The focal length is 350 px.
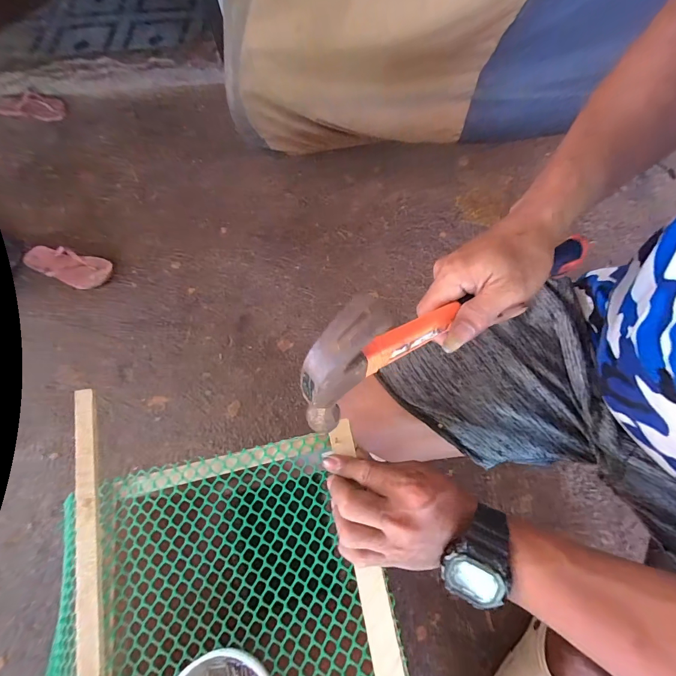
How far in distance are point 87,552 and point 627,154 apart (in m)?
0.600

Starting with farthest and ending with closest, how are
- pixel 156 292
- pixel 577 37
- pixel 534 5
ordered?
pixel 156 292 → pixel 577 37 → pixel 534 5

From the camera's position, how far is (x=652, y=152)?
316 millimetres

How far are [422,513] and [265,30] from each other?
0.721 meters

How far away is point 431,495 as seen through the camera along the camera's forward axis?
0.928 feet

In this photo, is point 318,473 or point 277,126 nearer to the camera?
point 318,473

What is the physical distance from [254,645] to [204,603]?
0.054 m

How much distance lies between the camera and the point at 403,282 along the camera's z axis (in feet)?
2.767

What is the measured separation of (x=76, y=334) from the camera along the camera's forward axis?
81.5 centimetres

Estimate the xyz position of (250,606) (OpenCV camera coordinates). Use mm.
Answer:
(-76, 232, 303)

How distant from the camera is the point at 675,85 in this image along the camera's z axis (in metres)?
0.290

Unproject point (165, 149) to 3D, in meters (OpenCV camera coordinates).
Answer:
(-0.524, -0.575, 1.067)

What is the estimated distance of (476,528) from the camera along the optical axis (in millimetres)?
290

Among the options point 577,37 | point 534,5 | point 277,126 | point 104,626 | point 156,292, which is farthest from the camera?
point 156,292

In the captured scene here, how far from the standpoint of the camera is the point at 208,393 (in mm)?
759

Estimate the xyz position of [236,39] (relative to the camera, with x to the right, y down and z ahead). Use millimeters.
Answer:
(-172, -505, 593)

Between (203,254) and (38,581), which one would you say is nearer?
(38,581)

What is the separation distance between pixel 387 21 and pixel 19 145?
1.188 meters

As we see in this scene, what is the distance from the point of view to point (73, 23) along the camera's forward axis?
124.7cm

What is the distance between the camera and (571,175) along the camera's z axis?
0.287m

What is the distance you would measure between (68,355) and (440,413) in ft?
2.717

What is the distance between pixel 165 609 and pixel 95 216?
1.027 metres

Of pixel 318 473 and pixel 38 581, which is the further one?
pixel 38 581
